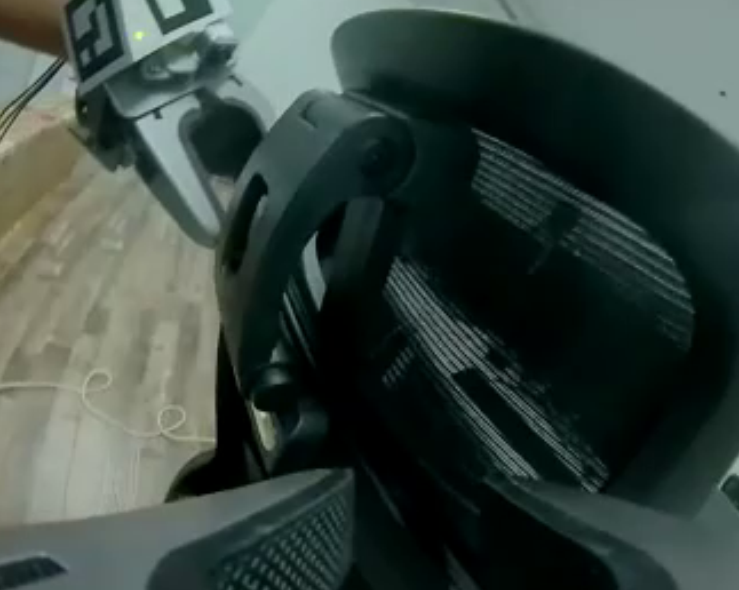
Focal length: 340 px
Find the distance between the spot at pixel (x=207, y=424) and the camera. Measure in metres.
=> 1.25
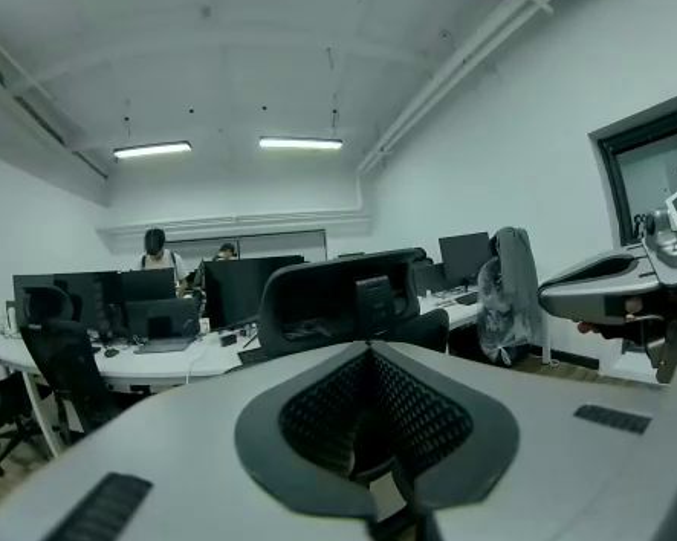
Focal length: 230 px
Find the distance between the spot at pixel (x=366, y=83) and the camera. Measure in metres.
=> 2.52
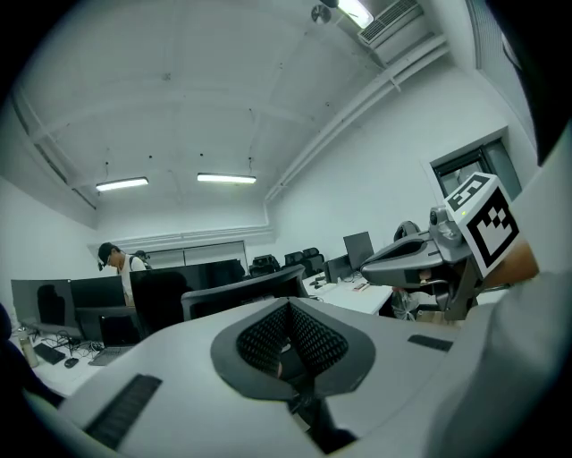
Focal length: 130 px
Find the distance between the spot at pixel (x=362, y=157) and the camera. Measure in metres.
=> 1.89
